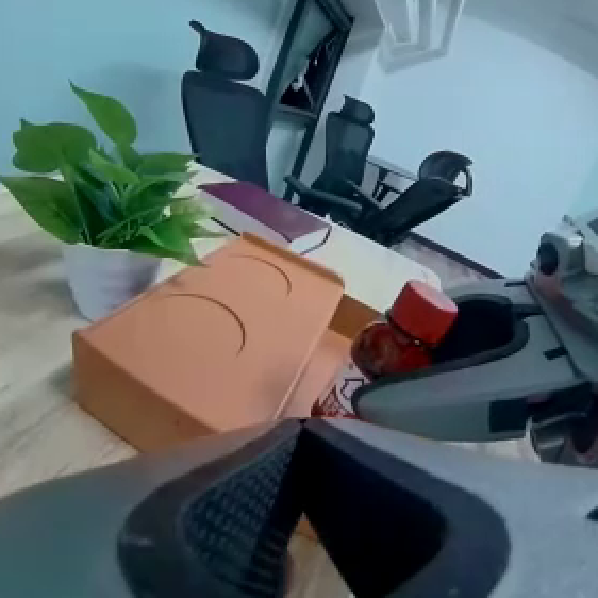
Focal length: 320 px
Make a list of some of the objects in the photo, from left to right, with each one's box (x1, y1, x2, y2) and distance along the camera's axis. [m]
orange cardboard box: [72, 236, 349, 451]; 0.246 m
black office chair: [181, 21, 268, 189]; 1.017 m
dark red book: [198, 181, 330, 253]; 0.551 m
black office chair: [285, 96, 375, 223]; 2.366 m

